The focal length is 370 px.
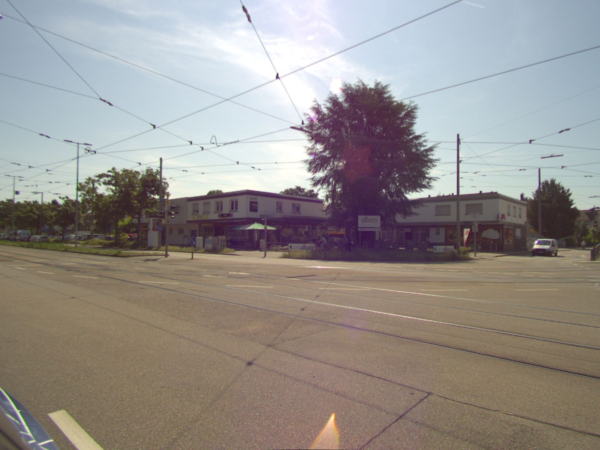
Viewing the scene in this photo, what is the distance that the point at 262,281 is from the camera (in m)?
13.2

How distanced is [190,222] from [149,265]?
33591 millimetres

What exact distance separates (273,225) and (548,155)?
29.3 meters

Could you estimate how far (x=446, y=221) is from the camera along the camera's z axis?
4969 cm

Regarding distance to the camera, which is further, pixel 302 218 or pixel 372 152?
pixel 302 218

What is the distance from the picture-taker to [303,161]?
40.3 meters

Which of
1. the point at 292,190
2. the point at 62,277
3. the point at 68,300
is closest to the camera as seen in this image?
the point at 68,300

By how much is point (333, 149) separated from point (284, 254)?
35.7ft

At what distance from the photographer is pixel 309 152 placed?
44825 millimetres

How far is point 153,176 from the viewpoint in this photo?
51.7 meters

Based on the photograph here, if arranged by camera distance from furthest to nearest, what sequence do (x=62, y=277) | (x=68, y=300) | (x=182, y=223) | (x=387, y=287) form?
(x=182, y=223), (x=62, y=277), (x=387, y=287), (x=68, y=300)

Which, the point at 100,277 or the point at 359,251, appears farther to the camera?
the point at 359,251

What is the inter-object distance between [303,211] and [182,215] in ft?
59.2

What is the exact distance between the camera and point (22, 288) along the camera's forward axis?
10842 mm

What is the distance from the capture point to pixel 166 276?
1477 cm

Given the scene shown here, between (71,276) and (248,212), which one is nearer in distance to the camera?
(71,276)

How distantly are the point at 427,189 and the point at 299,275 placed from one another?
27064 millimetres

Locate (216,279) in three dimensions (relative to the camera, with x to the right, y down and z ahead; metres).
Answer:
(-3.13, 1.97, 14.16)

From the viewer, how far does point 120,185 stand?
4882cm

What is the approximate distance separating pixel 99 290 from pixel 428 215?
47.1 metres

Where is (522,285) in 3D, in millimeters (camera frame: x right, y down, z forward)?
(7471, 1968, 12290)

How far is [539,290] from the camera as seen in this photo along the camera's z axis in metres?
11.0

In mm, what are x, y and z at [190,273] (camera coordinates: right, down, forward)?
(-4742, 2057, 16464)
